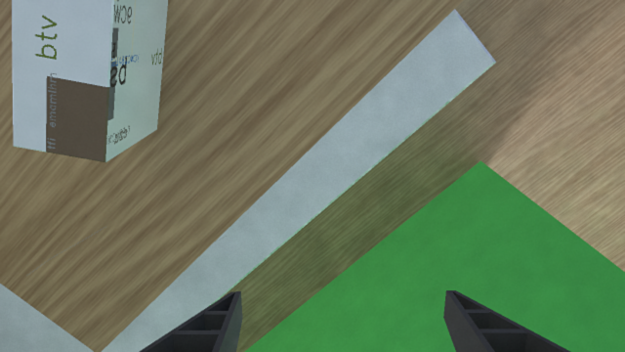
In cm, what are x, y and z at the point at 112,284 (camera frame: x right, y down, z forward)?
(-15.1, 8.2, 34.5)

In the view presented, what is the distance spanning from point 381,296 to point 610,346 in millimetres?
430

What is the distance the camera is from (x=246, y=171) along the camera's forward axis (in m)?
0.318

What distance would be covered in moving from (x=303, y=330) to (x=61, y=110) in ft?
2.807

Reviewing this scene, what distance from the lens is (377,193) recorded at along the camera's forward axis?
100.0 cm

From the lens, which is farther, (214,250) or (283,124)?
(214,250)

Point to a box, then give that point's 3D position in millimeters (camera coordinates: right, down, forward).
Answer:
(86, 74), at (-108, -48, 217)

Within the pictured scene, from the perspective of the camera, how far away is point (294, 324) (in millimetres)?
1040

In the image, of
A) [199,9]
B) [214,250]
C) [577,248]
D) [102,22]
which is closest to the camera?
[102,22]

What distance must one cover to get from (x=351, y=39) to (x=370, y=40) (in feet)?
0.041

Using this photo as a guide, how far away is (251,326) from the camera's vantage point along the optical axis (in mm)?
1103

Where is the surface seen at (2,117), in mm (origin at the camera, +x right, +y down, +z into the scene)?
(-208, -39, 306)

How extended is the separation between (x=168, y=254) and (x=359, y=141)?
0.163m

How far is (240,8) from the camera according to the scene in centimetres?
28.5

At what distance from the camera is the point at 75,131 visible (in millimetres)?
225

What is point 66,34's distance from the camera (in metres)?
0.211

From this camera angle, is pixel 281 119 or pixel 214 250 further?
pixel 214 250

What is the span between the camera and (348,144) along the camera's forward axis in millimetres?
313
